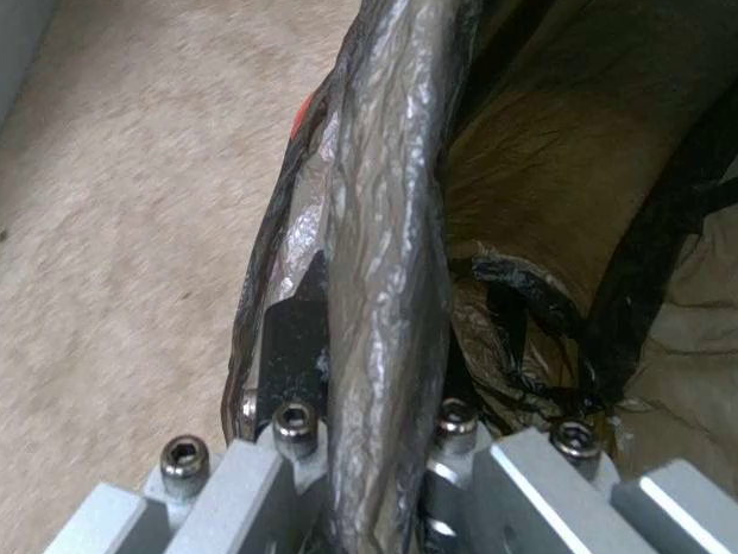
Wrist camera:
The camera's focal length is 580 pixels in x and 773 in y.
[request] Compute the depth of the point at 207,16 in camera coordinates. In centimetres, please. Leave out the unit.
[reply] 89.8
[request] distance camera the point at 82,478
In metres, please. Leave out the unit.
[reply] 0.555
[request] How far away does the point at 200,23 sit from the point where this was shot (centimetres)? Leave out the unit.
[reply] 89.2
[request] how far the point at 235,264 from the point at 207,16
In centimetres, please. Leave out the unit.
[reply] 39.5
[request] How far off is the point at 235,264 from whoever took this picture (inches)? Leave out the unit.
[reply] 26.5
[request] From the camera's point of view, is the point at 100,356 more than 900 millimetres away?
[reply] No
